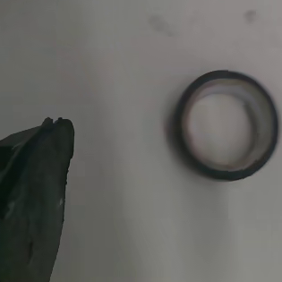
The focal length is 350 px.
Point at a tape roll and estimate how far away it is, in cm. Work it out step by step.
Location: (225, 123)
Opposite edges: (225, 71), (225, 180)
Size in pixels = 180 - 71 = 109 px
Actual size ≈ 5.3 cm
Depth = focal length · actual size / size in pixels = 350 · 5.3 / 109 = 17.0 cm
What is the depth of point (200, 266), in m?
0.14
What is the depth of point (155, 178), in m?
0.16
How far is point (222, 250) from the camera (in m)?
0.15
